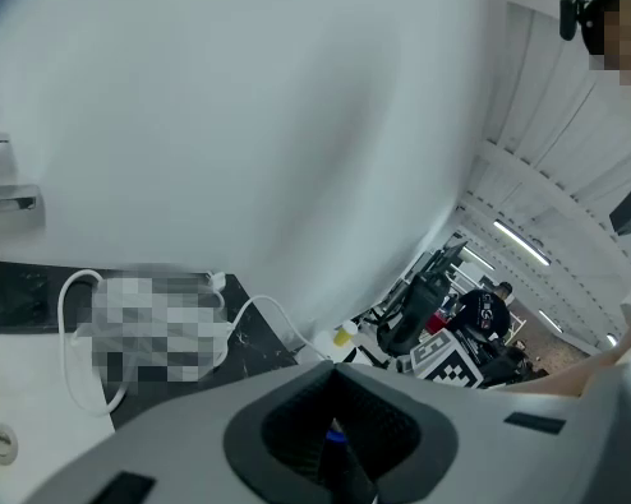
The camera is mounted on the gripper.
**Question:** Estimate the distance between the camera and point (388, 91).
A) 0.26 m
B) 1.00 m
C) 0.64 m
D) 0.41 m
**Answer:** C)

**Question:** whats closer to the camera point (185, 290) or point (420, 290)
A) point (185, 290)
B) point (420, 290)
**Answer:** A)

**Question:** How distant is point (440, 121) from point (414, 306)?
A) 1.91 m
B) 4.89 m
C) 3.06 m
D) 1.20 m
**Answer:** A)

**Question:** which is nearer, point (414, 306) or point (179, 216)
A) point (414, 306)
B) point (179, 216)
**Answer:** B)

**Question:** What margin of depth does point (440, 121) have over point (330, 195)?
A) 0.23 m
B) 0.08 m
C) 0.04 m
D) 0.13 m
**Answer:** A)

